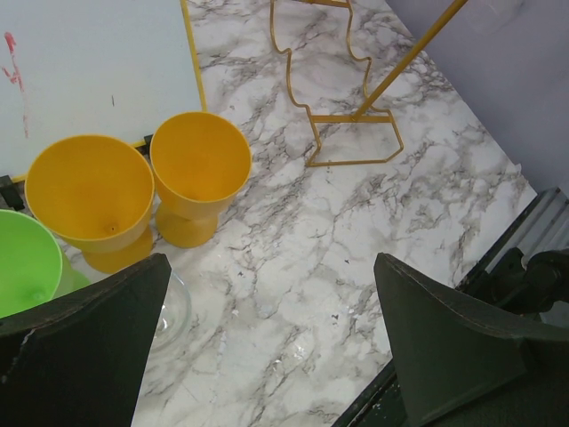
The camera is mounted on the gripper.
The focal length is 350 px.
Prompt: To get the green cup at (x=38, y=275) centred in the shot as soon as possible, should the camera turn right or left?
Response: Left.

Prompt: Which side of the green cup at (x=38, y=275), right or left as the camera sees it, would you poke so that it slides closer to the yellow cup at (x=200, y=155)?
Response: Left.

